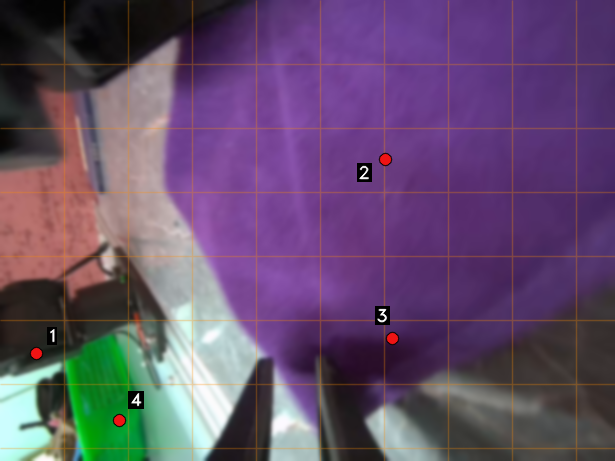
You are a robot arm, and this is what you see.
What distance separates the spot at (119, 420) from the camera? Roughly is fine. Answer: ~20 in.
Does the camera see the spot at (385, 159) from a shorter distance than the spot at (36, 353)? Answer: Yep.
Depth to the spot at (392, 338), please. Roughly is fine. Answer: ~3 in.
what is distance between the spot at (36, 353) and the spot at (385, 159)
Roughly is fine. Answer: ~15 in.
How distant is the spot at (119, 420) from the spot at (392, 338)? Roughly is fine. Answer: ~27 in.
